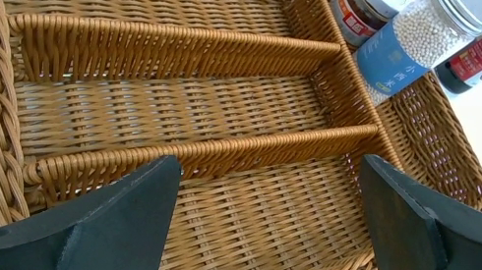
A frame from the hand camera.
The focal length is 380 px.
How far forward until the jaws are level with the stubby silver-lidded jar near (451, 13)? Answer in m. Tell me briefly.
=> Roughly 0.175 m.
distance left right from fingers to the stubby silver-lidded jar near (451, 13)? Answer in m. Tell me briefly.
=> From here, 0.141 m to the right.
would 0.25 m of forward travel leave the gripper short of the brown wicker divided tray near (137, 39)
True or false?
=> False.
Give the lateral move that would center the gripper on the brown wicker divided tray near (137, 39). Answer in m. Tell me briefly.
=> That's 0.086 m to the left.
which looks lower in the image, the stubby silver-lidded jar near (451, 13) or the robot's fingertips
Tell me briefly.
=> In the image, the robot's fingertips appear lower than the stubby silver-lidded jar near (451, 13).
